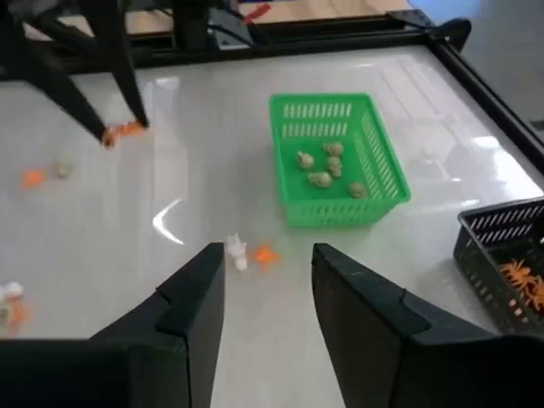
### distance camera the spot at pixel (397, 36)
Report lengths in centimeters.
About 58.0 cm

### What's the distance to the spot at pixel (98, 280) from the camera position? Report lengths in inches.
About 12.4 in

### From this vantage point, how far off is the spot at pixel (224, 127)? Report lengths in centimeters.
About 45.0 cm

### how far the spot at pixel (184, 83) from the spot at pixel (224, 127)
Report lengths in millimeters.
About 111 mm

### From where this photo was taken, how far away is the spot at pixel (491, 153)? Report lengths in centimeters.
About 45.1 cm

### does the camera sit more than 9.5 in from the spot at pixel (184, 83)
Yes

